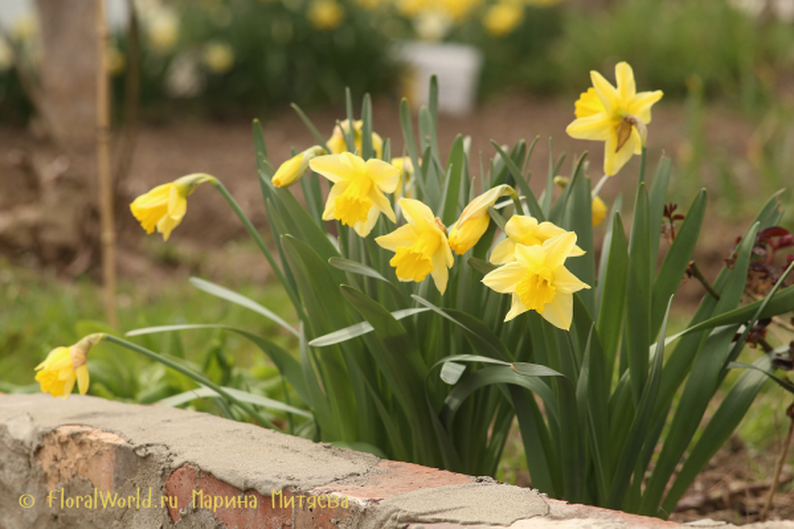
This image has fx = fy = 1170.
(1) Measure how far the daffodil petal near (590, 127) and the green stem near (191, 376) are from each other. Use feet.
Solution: about 1.3 feet
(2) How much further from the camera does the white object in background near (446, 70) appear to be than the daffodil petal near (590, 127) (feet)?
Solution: about 8.4 feet
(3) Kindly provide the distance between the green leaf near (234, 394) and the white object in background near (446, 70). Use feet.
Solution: about 8.4 feet
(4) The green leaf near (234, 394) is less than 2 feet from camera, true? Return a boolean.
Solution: false
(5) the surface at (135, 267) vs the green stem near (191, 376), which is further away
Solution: the surface at (135, 267)
